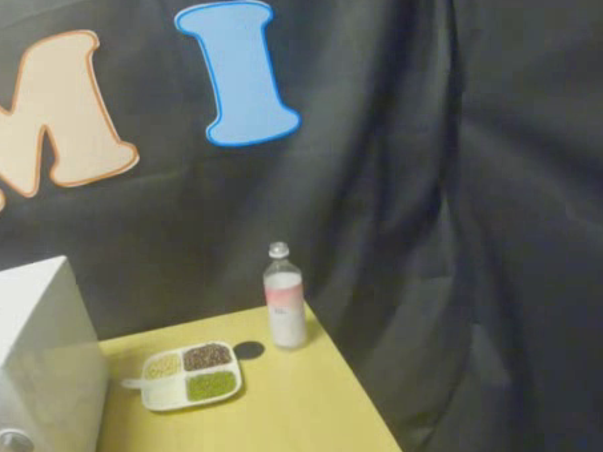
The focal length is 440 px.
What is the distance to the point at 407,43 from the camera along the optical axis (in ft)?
2.466

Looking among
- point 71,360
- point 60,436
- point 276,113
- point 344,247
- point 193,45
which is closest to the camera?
point 60,436

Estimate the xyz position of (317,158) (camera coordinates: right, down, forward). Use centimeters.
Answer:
(3.3, -13.6, 75.7)

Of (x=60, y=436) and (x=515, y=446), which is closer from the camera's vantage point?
(x=60, y=436)

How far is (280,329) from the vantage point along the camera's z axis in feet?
2.126

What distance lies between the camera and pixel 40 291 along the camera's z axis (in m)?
0.438

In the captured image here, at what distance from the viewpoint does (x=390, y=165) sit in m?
0.815

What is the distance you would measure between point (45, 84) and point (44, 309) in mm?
429

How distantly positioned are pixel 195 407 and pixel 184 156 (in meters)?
0.456

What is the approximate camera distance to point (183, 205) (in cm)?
71.0

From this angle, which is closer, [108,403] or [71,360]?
[71,360]

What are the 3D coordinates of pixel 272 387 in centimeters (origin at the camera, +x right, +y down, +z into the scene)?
(-3.6, 26.1, 57.2)

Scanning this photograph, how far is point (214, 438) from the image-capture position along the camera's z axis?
47.5 cm

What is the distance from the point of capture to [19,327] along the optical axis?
352 millimetres

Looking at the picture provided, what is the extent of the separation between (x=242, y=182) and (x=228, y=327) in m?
0.294

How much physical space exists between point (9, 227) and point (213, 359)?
0.440m

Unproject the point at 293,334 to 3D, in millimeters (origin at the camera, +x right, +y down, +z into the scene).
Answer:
(-10, 192, 653)

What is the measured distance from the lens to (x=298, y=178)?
29.89 inches

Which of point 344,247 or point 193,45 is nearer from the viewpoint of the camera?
point 193,45

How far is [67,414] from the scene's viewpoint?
391 mm

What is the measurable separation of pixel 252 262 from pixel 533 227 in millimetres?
534

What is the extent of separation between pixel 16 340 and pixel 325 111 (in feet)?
2.066

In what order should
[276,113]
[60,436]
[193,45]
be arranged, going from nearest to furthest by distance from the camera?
[60,436], [193,45], [276,113]
